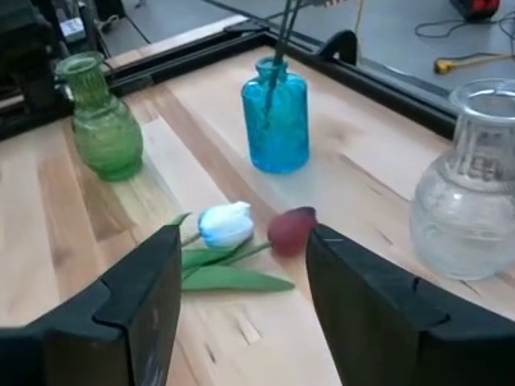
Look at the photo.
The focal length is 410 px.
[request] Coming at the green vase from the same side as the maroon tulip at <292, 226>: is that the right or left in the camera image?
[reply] Right.
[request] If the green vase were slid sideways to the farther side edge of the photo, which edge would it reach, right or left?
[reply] Right.
